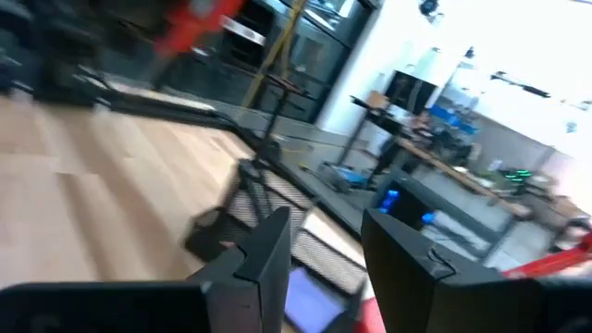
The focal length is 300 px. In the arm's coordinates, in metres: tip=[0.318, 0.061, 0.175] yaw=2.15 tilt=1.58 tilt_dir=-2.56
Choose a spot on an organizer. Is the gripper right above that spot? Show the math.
Organizer: at (268, 200)
Spot straight below the gripper: below the picture
Offset right in the picture ~ -0.002 m
Offset up in the picture ~ 0.245 m
Picture right, in the arm's axes = (cos(yaw), sin(yaw)) = (cos(2.15), sin(2.15)) = (-0.547, 0.837)
Picture up, in the arm's axes = (-sin(yaw), cos(yaw)) = (-0.837, -0.547)
Move = offset right * picture right + offset up * picture up = -0.002 * (-0.547, 0.837) + 0.245 * (-0.837, -0.547) = (-0.204, -0.136) m
Goal = tip + move = (0.318, 0.061) + (-0.204, -0.136) = (0.114, -0.075) m
Distance to move = sqrt((-0.204)**2 + (-0.136)**2) = 0.245 m
Lined up (within 0.02 m)? 0.245 >= 0.02, so no
